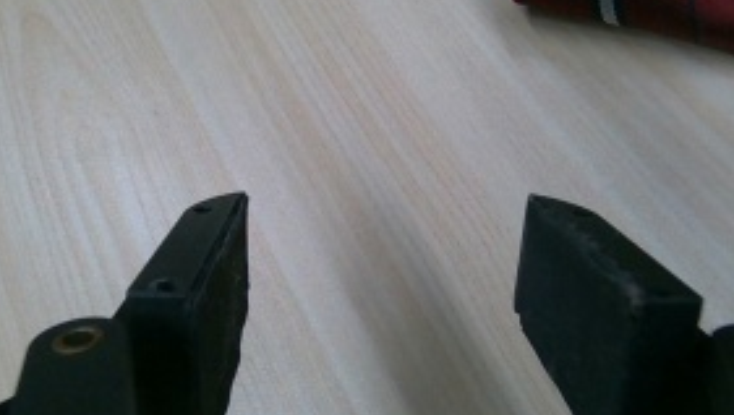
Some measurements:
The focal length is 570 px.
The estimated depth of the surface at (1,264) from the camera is 16.5 centimetres.
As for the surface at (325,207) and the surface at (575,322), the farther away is the surface at (325,207).
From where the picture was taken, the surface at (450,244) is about 15.2 centimetres away.
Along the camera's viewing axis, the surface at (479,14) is 16.6 centimetres out.
